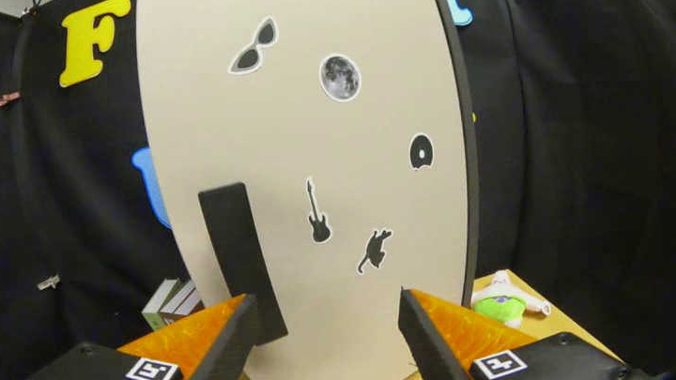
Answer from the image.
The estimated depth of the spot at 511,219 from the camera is 1.124 m.
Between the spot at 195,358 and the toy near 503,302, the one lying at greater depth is the toy near 503,302.
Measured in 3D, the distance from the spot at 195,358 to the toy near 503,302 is 0.789 m.
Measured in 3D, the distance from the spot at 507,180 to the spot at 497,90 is 0.391 m.
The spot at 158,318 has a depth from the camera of 0.476 m.
